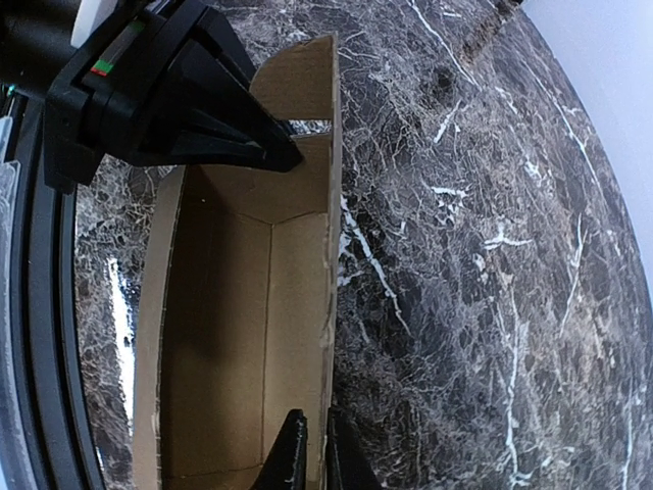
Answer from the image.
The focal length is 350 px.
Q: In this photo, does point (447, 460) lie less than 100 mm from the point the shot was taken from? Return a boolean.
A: False
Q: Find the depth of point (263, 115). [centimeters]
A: About 13.5 cm
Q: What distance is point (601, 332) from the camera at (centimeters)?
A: About 31.6 cm
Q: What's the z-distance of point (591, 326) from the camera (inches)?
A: About 12.3 in
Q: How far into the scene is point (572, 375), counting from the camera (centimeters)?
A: About 28.8 cm
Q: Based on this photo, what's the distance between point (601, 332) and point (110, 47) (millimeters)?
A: About 497 mm
